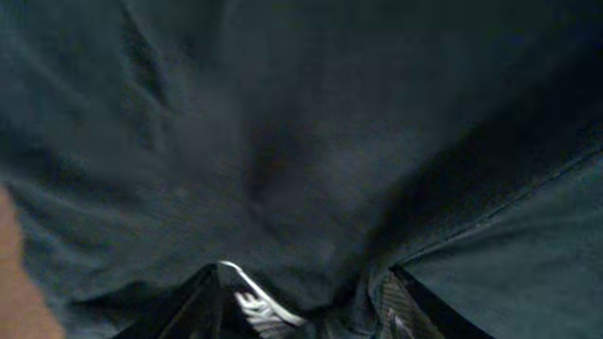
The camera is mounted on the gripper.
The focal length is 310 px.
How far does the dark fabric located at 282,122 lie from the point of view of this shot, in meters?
0.11 m from the camera.
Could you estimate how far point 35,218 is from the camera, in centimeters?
It's roughly 15 cm from the lens.
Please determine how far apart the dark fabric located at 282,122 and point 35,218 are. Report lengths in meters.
It's about 0.14 m.
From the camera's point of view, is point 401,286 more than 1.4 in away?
yes
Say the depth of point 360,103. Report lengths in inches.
Close to 4 in.
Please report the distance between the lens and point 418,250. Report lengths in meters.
I'd say 0.10 m.
